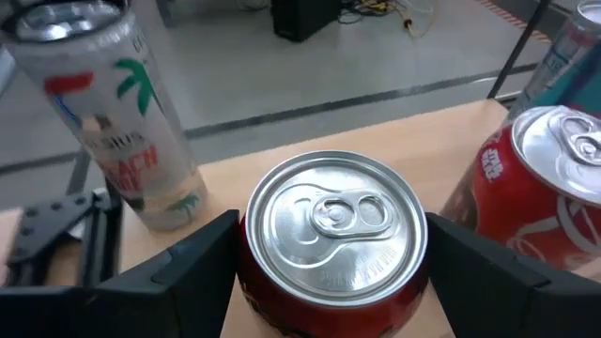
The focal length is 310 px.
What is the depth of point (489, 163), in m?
0.136
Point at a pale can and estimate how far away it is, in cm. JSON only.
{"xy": [76, 41], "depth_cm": 12.8}
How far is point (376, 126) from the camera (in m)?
0.321
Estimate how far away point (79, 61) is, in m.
0.130
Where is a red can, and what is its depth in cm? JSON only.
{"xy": [535, 210], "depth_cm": 11.9}
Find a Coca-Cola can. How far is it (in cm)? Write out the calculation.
Pixel: (332, 276)
Edge pixels: (241, 244), (425, 244)
Size in the image = 425 − 241 = 184 px
Actual size ≈ 5.2 cm
Depth = focal length × actual size ÷ size in the image = 310 × 5.2 ÷ 184 = 8.8 cm
